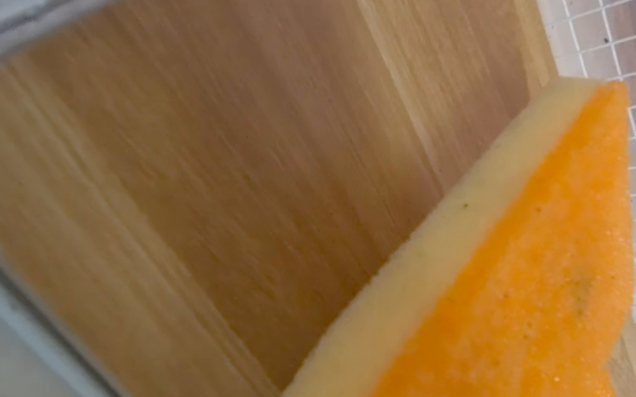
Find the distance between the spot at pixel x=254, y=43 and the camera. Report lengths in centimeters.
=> 12.1 cm
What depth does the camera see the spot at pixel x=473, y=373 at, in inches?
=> 3.7 in
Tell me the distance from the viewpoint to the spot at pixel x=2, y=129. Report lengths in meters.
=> 0.091 m
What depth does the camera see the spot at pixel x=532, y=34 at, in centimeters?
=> 19.9 cm
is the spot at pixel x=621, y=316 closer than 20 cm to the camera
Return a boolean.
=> True
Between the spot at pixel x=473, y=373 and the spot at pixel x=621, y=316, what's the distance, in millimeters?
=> 71 mm
